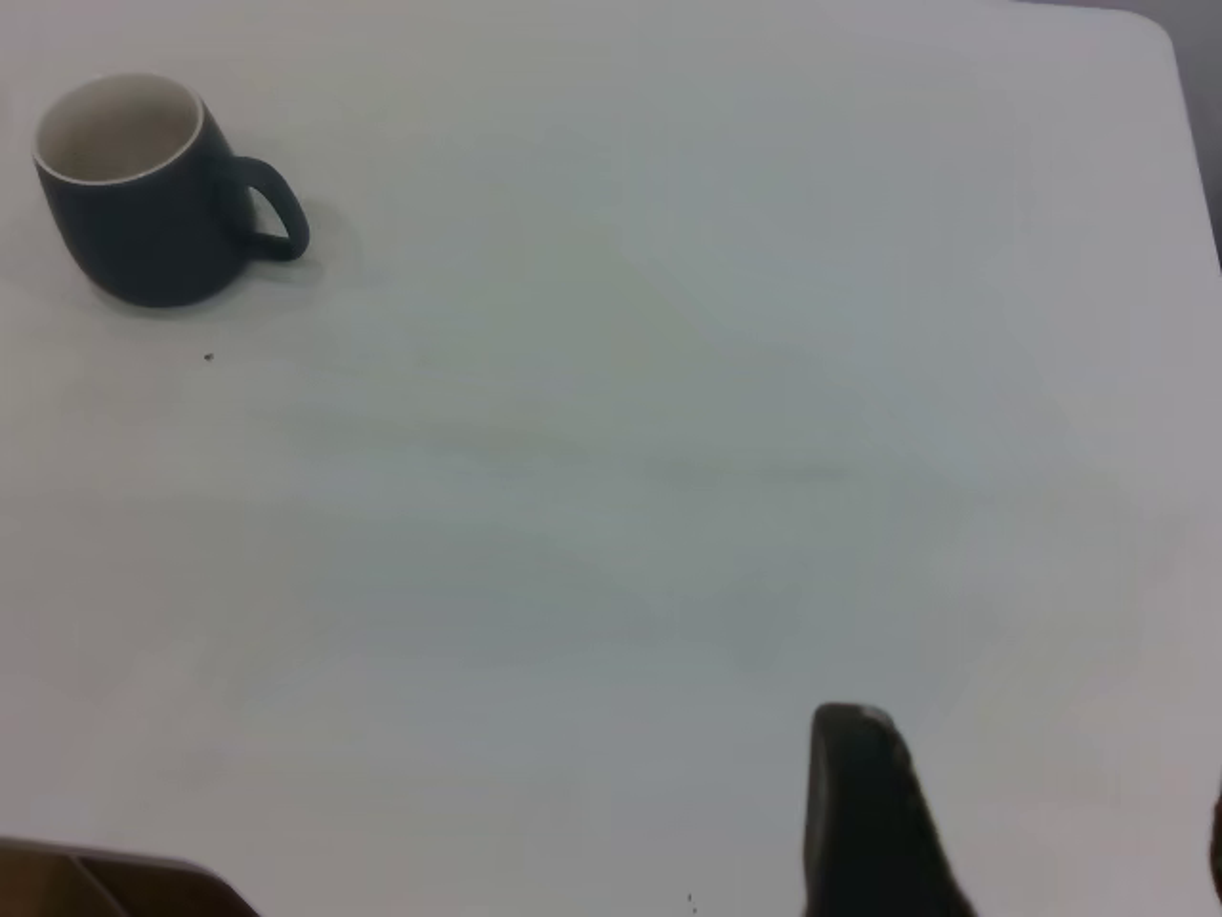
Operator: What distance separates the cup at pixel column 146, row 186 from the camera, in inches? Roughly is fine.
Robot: The cup at pixel column 146, row 186 sits about 21 in away.
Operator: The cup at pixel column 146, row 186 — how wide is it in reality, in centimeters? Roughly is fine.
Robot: My estimate is 9 cm.
